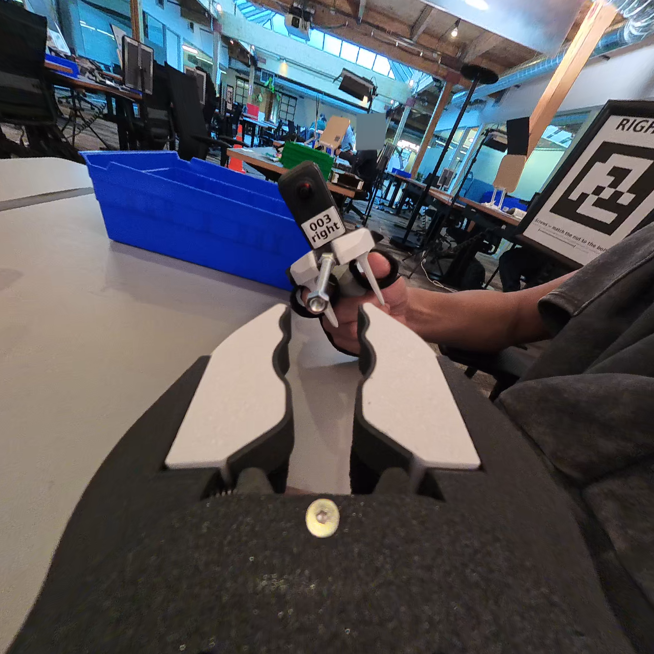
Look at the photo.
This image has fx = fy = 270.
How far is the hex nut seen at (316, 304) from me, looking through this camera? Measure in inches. Approx. 5.4 in
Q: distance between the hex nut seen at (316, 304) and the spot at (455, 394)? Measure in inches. Approx. 3.1 in
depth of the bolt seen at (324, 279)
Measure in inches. Approx. 5.7 in
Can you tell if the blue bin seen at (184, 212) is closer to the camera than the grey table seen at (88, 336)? No
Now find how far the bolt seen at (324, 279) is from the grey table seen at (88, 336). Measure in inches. Approx. 8.9 in
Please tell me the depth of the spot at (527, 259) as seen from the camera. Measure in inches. Approx. 84.2 in
